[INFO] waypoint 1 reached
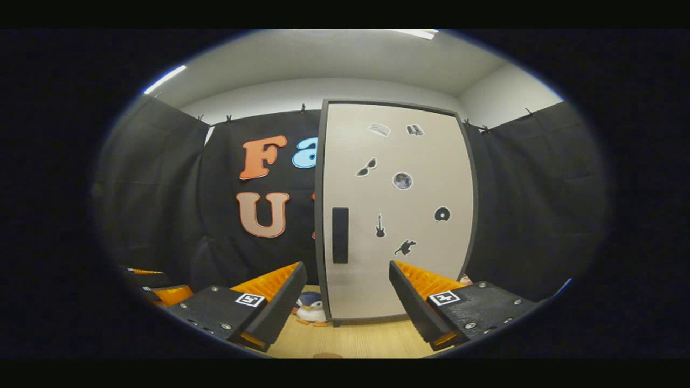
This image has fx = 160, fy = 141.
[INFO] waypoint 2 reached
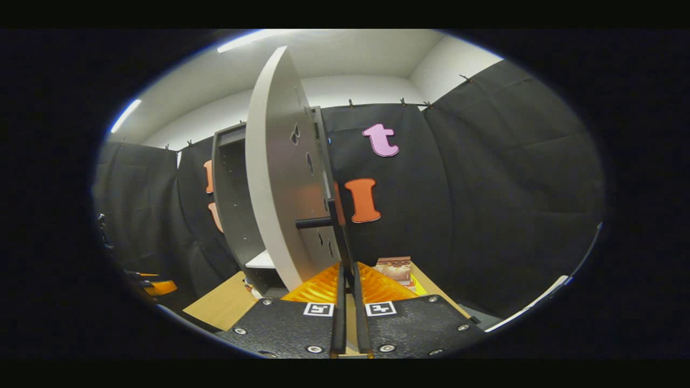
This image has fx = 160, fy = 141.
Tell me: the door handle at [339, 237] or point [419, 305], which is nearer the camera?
Point [419, 305].
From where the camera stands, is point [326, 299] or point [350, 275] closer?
Point [326, 299].
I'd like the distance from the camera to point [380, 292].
Approximately 92 millimetres.
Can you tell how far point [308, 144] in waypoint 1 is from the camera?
Approximately 857 millimetres.
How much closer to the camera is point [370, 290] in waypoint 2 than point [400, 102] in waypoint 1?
224 millimetres.
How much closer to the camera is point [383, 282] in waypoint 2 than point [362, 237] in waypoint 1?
242 millimetres.
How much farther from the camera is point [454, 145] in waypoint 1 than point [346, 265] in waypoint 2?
190 millimetres.
